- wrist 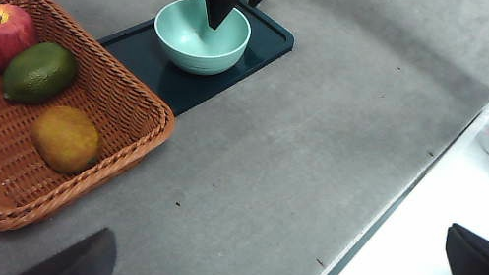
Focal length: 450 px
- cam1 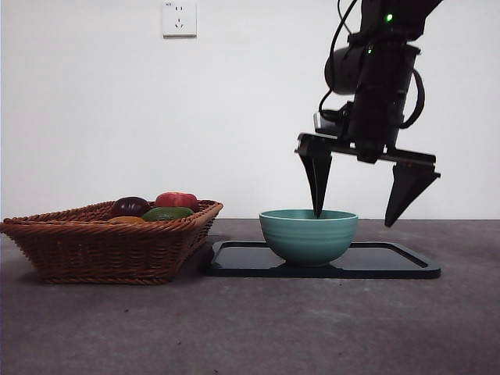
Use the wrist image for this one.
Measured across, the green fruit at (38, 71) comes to 5 centimetres.
